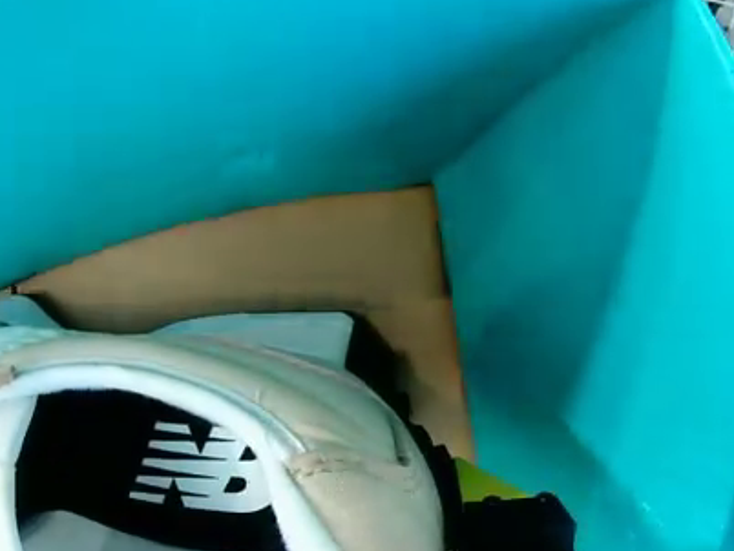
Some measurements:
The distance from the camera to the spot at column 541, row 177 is 9 centimeters.
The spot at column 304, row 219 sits 16 centimeters from the camera.
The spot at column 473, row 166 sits 12 centimeters from the camera.
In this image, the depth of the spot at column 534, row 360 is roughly 10 centimeters.
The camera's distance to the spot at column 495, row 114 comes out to 10 centimeters.
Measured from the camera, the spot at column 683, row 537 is 4 centimeters away.
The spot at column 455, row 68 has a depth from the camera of 7 centimeters.
